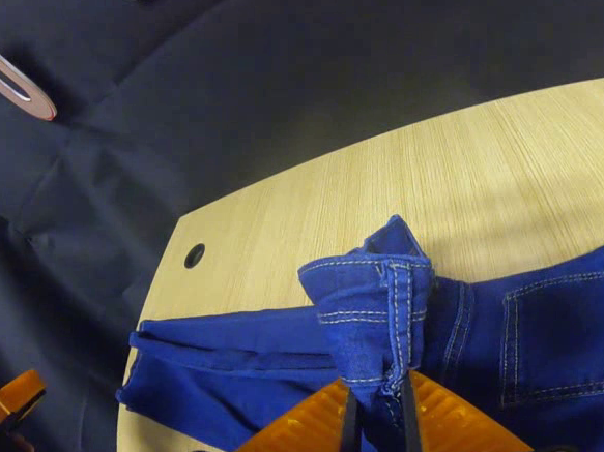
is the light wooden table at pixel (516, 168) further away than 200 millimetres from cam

Yes

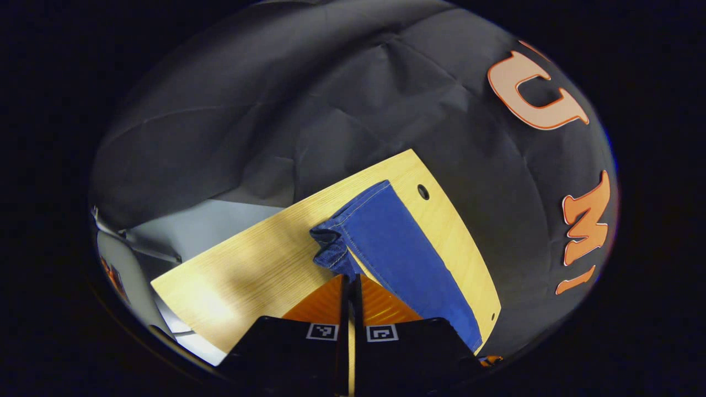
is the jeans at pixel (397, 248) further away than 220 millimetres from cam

Yes

